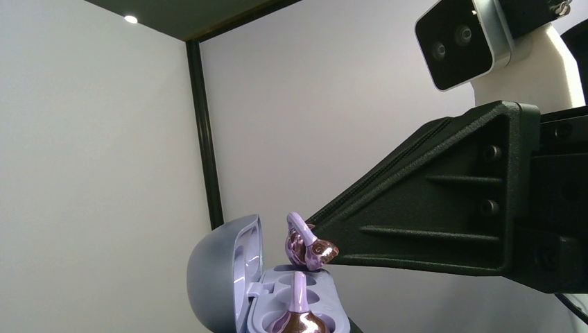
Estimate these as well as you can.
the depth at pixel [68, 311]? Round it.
The distance from the camera to pixel [68, 311] is 56 cm.
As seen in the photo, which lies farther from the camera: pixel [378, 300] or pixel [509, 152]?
Comparing pixel [378, 300] with pixel [509, 152], the object at greater depth is pixel [378, 300].
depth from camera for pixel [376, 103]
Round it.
Relative to the camera, pixel [376, 103] sits at a depth of 70 cm.
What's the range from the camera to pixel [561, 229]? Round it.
From where the picture was taken, pixel [561, 229] is about 10 cm away.
